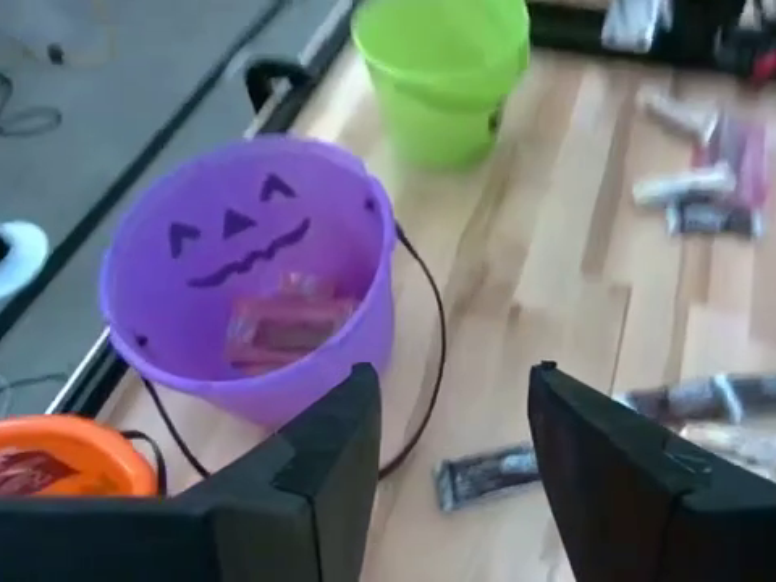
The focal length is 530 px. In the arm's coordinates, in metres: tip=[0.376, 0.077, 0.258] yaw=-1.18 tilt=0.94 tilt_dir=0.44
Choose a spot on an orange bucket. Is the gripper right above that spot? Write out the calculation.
Orange bucket: pixel (28, 455)
Going straight down, the gripper lands at: (455, 561)
Gap right in the image ≈ -0.221 m
Gap up in the image ≈ 0.038 m
Image right, in the arm's axes = (cos(yaw), sin(yaw)) = (cos(-1.18), sin(-1.18)) = (0.381, -0.925)
Image up, in the arm's axes = (-sin(yaw), cos(yaw)) = (0.925, 0.381)
Move = gap right × image right + gap up × image up = -0.221 × (0.381, -0.925) + 0.038 × (0.925, 0.381) = (-0.049, 0.219) m
Goal = tip + move = (0.376, 0.077) + (-0.049, 0.219) = (0.327, 0.296) m
Distance to move = √((-0.049)² + 0.219²) = 0.224 m
Lined up (within 0.02 m)? 0.224 ≥ 0.02, so no
